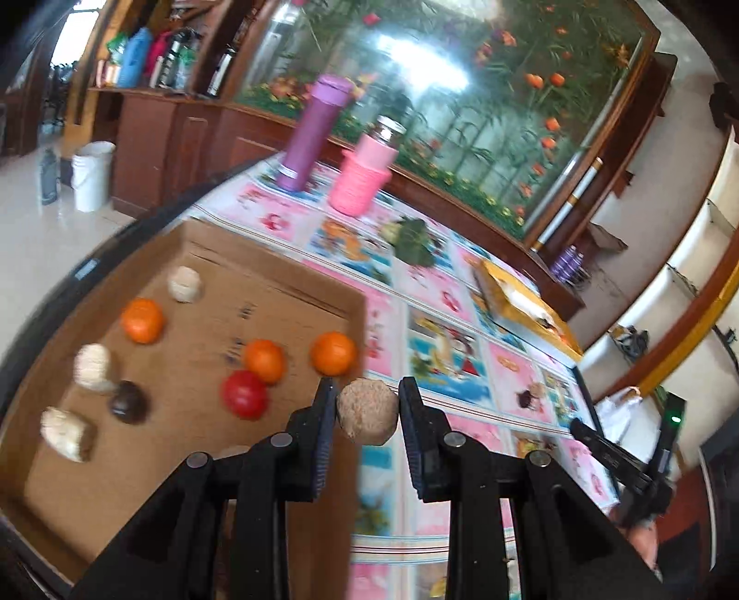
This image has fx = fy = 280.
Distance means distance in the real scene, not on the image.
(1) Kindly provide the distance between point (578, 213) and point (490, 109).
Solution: 0.855 meters
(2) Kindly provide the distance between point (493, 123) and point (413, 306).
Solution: 1.309 meters
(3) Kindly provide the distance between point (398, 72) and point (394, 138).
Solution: 0.982 meters
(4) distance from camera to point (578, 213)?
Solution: 1.330 meters
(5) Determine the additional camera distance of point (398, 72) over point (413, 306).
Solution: 0.585 meters
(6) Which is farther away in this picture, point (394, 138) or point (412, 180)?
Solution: Point (412, 180)
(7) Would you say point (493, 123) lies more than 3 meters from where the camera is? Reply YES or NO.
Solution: NO
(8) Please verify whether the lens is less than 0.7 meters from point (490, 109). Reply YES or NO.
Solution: NO
